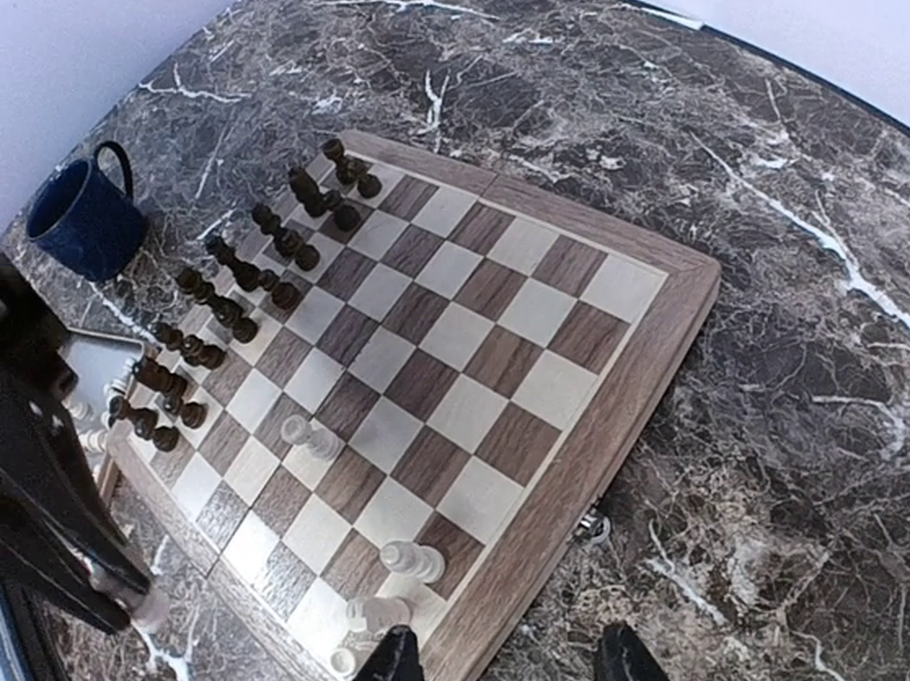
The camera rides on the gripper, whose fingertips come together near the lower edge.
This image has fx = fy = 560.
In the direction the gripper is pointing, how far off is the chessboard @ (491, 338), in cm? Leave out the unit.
19.5
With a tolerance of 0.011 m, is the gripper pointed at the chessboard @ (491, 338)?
no
